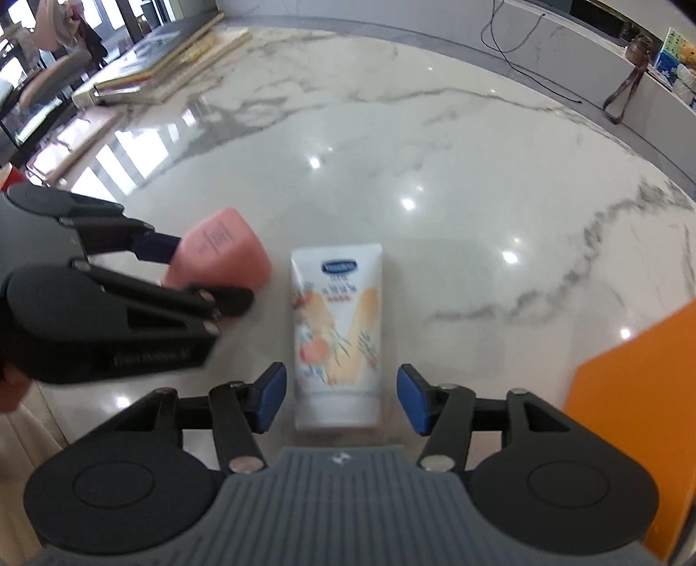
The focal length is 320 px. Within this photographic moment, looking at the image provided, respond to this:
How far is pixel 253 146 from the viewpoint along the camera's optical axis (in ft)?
0.884

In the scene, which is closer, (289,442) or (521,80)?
(289,442)

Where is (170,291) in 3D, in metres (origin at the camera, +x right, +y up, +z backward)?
(-0.074, 0.001, -0.125)

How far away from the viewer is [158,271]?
0.220 m

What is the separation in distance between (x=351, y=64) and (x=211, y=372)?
37.2 cm

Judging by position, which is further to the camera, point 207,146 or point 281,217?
point 207,146

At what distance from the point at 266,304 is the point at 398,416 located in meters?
0.105

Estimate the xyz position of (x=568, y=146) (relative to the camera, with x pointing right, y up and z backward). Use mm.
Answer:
(233, 153, -255)

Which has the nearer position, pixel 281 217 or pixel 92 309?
pixel 92 309

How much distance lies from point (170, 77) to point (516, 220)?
476mm

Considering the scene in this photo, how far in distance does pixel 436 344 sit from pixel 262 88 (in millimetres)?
337

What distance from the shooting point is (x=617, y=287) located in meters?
0.189

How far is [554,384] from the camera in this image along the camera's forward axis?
0.167 metres

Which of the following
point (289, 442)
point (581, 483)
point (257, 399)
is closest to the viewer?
point (581, 483)

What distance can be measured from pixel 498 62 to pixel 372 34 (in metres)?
0.628

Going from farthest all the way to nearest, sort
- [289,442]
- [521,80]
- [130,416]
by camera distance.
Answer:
[521,80] → [289,442] → [130,416]

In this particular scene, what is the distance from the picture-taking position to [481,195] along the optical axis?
0.751 feet

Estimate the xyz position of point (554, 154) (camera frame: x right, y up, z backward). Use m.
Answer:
(0.206, 0.136, -0.250)

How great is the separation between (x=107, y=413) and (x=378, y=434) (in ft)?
0.614

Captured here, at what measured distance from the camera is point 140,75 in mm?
308

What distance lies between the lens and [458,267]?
0.671 ft

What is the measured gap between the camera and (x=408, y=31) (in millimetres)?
1238

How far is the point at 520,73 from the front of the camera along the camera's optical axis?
3.445 ft
